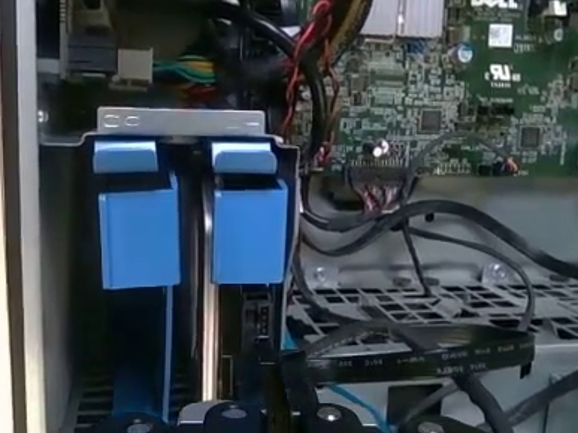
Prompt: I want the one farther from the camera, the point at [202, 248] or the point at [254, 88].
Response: the point at [254, 88]

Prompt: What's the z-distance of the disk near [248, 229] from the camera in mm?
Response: 160 millimeters

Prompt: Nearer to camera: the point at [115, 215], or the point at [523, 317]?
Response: the point at [115, 215]

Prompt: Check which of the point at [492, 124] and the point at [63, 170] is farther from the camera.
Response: the point at [492, 124]

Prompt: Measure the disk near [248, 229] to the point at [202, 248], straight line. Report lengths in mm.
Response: 15 millimeters

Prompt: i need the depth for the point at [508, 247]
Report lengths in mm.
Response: 351 millimeters

